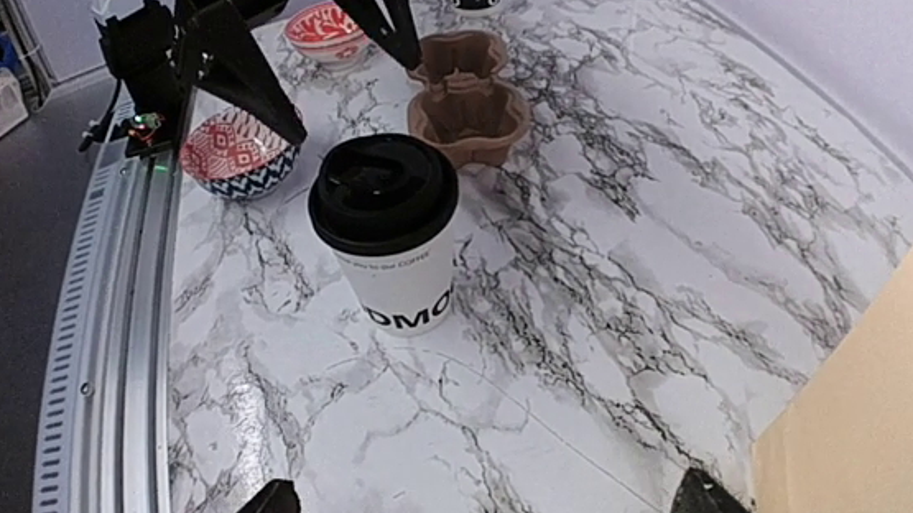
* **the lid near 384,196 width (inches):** 3.4
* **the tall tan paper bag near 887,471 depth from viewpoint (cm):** 16.0
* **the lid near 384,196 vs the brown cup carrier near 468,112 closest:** lid
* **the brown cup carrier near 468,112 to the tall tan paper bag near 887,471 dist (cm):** 45.3
